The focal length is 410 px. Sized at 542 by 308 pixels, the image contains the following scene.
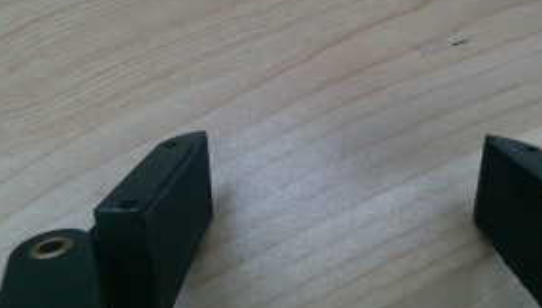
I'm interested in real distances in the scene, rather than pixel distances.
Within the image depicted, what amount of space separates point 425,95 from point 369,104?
0.018 metres

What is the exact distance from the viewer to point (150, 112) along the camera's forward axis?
0.408ft

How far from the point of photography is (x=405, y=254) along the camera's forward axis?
10.0cm

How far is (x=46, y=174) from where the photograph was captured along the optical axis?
0.117 m

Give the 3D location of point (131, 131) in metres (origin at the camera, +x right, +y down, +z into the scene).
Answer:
(-0.040, -0.007, 0.122)

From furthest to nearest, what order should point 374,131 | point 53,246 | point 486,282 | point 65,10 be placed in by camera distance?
point 65,10 > point 374,131 > point 486,282 > point 53,246

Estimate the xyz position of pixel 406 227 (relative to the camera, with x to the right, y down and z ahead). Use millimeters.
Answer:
(35, 19, 103)

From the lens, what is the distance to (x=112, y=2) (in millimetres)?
146

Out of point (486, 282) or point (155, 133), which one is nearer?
point (486, 282)

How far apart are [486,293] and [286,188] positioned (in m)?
0.055

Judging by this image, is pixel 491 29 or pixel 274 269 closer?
pixel 274 269

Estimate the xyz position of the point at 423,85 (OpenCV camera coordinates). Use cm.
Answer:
(4.7, -2.1, 12.2)

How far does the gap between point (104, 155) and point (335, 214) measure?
0.217ft

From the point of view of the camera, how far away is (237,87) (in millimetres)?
126

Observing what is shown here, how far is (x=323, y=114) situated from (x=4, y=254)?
3.55 inches

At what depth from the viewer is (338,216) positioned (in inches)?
4.17

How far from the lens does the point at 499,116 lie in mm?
116

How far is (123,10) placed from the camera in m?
0.144

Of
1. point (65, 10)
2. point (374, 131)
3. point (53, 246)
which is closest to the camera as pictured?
point (53, 246)

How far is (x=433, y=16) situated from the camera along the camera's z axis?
5.30 inches

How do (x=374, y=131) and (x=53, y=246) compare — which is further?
(x=374, y=131)

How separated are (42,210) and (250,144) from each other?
5.7 centimetres

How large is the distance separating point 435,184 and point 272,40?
0.068 metres
